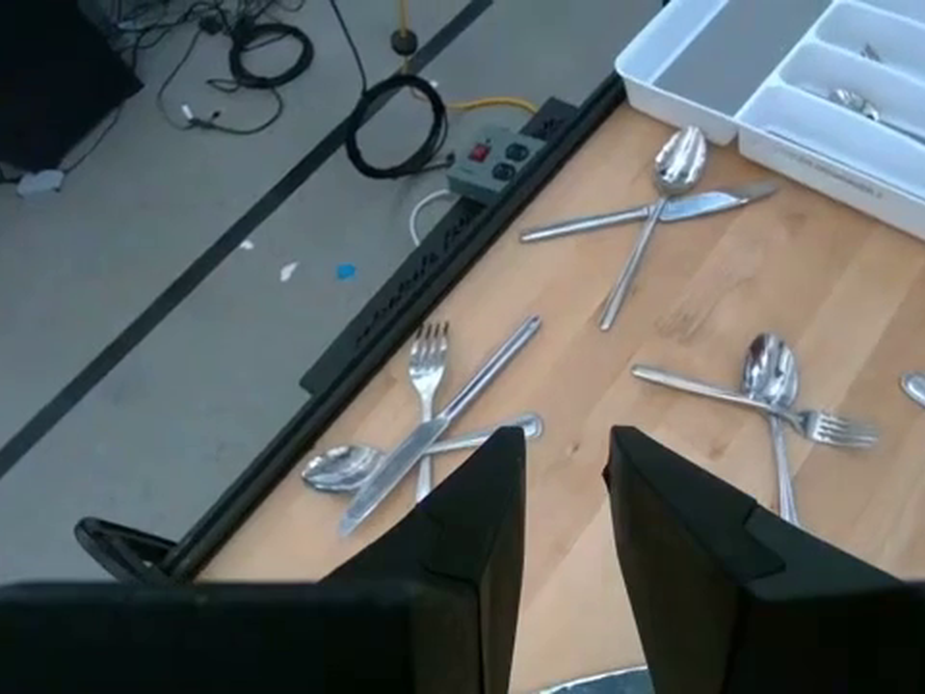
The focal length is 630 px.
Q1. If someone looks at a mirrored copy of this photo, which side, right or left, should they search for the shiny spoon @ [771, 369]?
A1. Left

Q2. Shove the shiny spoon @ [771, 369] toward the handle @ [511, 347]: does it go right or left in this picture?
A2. Left

